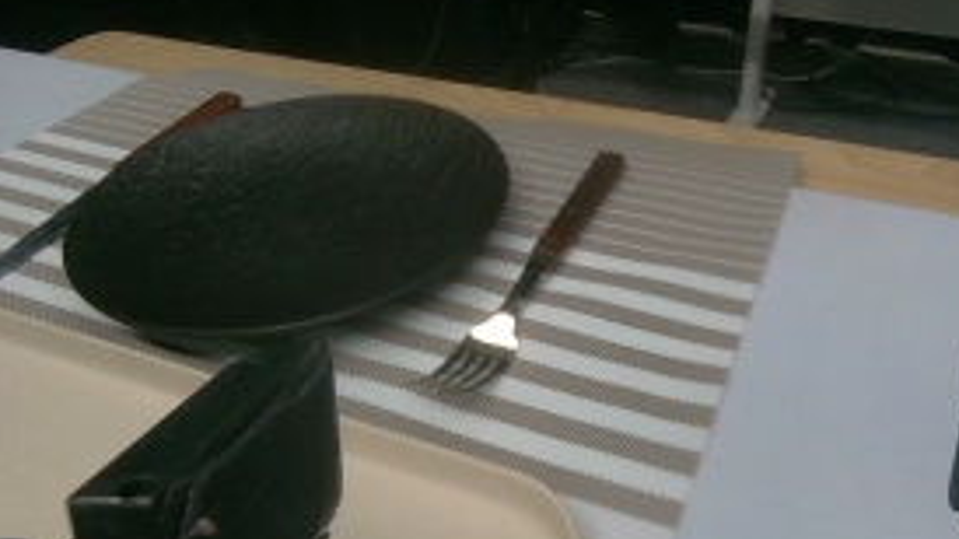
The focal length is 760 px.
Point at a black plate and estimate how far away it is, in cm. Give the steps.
Position in the image: (295, 211)
Endpoints: (79, 286), (494, 147)
Size in the image = √((494 - 79)² + (286 - 147)²) = 438 px
Actual size ≈ 20.1 cm
Depth = focal length × actual size / size in the image = 760 × 20.1 / 438 = 34.9 cm
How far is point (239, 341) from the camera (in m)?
0.323
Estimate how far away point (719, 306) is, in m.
0.334
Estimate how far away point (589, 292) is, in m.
0.343
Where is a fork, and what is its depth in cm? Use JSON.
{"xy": [484, 351], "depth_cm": 31.5}
